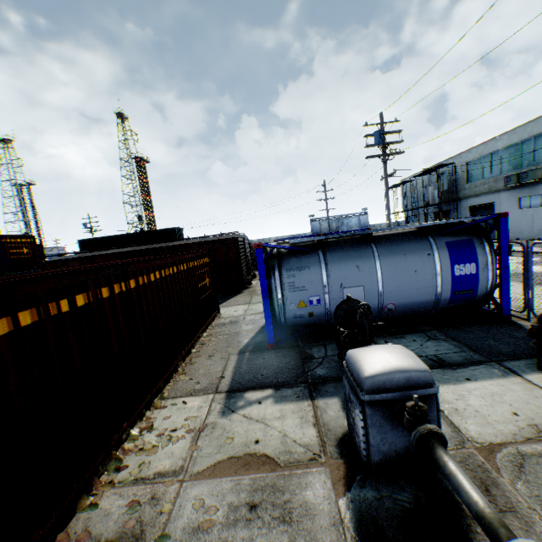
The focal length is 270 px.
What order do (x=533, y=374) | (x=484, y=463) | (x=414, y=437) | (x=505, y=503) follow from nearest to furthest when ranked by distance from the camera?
(x=414, y=437)
(x=505, y=503)
(x=484, y=463)
(x=533, y=374)

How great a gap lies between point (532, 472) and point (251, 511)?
3.33 metres

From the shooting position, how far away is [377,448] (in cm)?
334

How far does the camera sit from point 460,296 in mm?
7754

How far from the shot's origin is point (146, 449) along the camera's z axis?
4383mm

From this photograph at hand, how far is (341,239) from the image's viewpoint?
8117mm

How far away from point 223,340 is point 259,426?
453 cm

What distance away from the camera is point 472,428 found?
3973 millimetres

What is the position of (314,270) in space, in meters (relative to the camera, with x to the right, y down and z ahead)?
(1.23, -0.01, 7.65)

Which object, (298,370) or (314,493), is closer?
(314,493)

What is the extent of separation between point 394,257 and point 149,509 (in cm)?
733

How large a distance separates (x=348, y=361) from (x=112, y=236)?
119 ft

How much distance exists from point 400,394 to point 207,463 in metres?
2.90

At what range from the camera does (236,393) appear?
5691 mm

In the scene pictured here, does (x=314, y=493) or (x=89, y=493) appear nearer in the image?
(x=314, y=493)

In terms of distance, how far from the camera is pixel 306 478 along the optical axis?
137 inches

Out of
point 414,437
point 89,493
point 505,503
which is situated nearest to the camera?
point 414,437

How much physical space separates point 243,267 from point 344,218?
40723mm

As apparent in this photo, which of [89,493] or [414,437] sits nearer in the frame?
[414,437]

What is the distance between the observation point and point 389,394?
321 cm

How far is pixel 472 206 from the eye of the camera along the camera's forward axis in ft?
100

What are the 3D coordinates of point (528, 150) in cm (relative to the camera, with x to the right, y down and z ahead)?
(2180, -1024, 2298)

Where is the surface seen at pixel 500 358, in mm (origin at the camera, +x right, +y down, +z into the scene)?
(4855, 1851, 5723)
